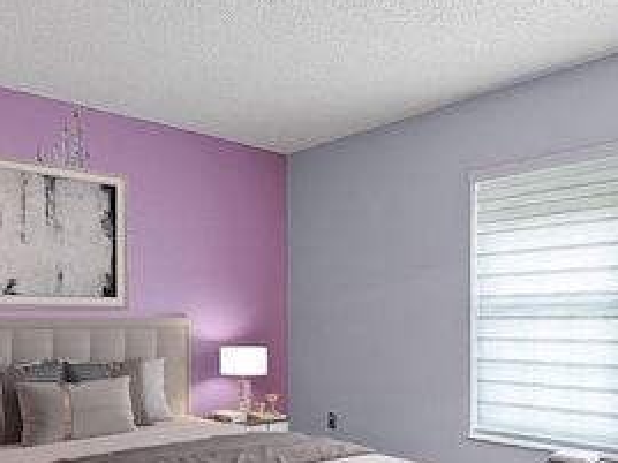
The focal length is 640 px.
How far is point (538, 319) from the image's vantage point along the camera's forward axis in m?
4.06

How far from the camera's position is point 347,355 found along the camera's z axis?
5.11m

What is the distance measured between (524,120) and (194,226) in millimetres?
2492

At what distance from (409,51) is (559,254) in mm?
1503

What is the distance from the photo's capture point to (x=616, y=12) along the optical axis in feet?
11.0

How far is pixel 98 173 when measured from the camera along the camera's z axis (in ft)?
14.9

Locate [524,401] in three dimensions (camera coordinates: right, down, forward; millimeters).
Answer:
(1380, 1107, 4049)

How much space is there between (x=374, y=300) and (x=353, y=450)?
6.32 feet

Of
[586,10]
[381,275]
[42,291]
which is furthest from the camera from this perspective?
[381,275]

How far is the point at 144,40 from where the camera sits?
3.58m

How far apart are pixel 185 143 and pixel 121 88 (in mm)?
943

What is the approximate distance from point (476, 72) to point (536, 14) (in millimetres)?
747

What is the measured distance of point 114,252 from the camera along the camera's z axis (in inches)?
180

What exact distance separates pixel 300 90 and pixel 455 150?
3.72ft

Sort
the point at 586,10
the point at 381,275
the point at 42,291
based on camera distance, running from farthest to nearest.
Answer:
the point at 381,275
the point at 42,291
the point at 586,10

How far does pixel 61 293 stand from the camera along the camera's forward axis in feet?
13.9

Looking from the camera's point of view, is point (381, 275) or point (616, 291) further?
point (381, 275)

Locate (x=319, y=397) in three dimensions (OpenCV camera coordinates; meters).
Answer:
(0.09, 1.42, 5.32)

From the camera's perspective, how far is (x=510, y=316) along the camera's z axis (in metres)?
4.20

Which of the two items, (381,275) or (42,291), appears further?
(381,275)

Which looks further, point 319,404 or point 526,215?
point 319,404

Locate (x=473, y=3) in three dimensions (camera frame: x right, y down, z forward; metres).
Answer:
(0.76, -1.03, 3.24)

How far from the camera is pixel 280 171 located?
5.89 meters
